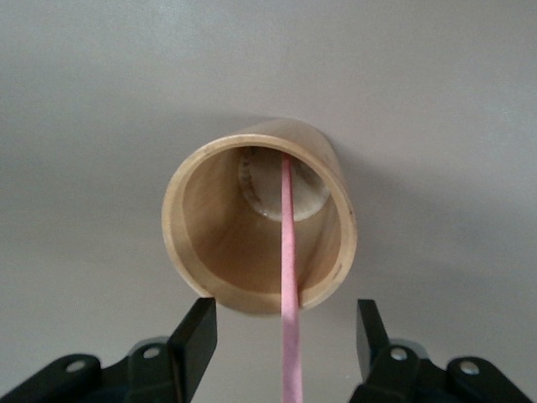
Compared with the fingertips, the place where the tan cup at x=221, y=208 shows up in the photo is higher.
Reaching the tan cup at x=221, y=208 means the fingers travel 4.0 centimeters to the left, 3.9 centimeters up and 4.9 centimeters forward.
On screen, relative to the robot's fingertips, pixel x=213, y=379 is lower.
